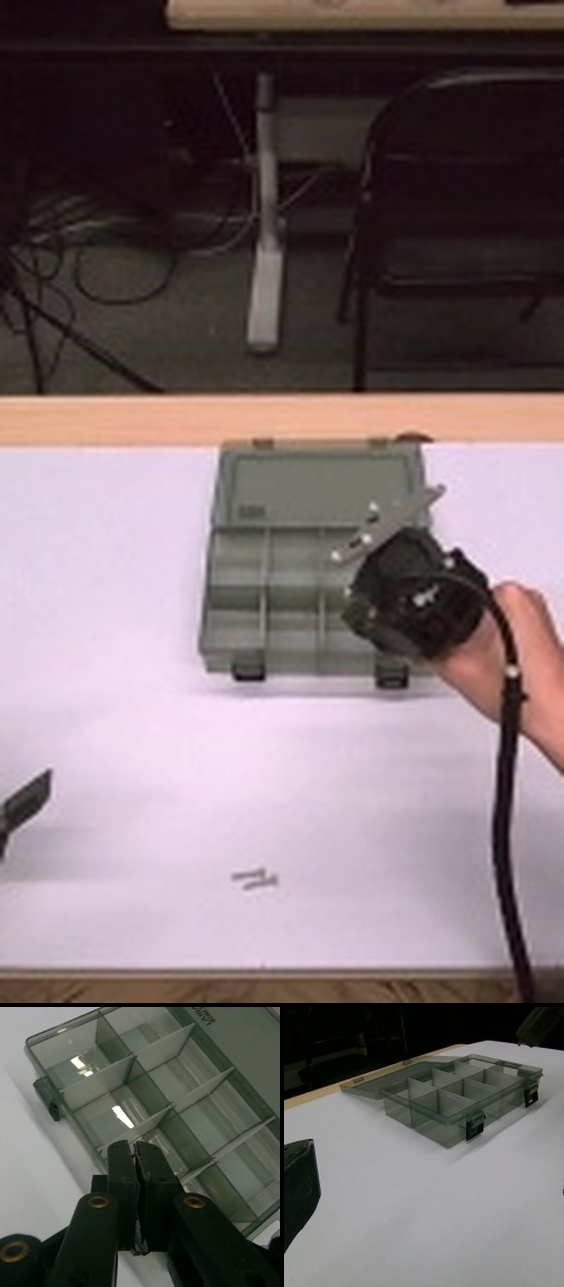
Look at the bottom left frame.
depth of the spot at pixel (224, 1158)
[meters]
It's roughly 0.226 m from the lens.
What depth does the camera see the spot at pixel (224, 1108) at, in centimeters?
24.2 cm, roughly.
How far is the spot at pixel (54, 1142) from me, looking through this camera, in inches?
Looks like 7.8 in.
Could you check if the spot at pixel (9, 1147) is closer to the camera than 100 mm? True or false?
false
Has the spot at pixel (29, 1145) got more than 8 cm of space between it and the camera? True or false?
true
